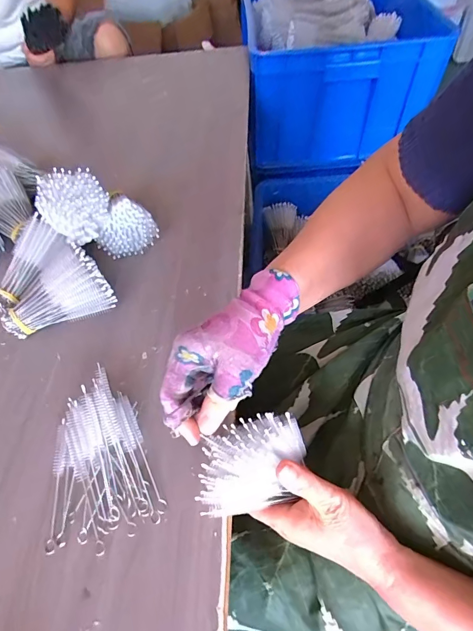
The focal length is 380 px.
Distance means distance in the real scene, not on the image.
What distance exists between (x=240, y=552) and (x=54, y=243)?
394 millimetres

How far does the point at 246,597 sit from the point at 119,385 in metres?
0.240

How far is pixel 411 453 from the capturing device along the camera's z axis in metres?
0.289

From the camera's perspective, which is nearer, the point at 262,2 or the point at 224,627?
the point at 224,627

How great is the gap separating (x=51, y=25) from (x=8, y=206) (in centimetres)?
58.4

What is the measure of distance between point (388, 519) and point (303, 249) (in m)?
0.247

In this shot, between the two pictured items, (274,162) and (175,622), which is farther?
(274,162)

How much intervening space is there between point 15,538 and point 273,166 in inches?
34.06

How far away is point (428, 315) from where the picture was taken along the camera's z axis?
0.257 metres

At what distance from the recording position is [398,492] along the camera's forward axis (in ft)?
1.019

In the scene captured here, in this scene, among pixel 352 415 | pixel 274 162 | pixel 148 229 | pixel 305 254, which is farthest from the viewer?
pixel 274 162

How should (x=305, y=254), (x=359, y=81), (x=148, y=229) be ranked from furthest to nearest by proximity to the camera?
1. (x=359, y=81)
2. (x=148, y=229)
3. (x=305, y=254)

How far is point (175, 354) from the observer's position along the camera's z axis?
292 mm

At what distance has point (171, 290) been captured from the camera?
46.4 cm

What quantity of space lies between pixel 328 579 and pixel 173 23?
7.222 ft

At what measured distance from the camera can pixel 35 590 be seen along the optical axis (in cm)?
26.3

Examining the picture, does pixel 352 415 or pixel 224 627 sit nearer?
pixel 224 627

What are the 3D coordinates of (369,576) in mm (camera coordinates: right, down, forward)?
(102, 202, 275)

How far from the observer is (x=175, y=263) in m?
0.498

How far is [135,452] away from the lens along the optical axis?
0.320 m

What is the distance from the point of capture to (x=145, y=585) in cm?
26.3

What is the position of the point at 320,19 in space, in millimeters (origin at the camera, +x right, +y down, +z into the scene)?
(186, -662, 942)

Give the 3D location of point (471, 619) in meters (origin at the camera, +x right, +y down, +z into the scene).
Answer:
(0.158, 0.207, 0.242)
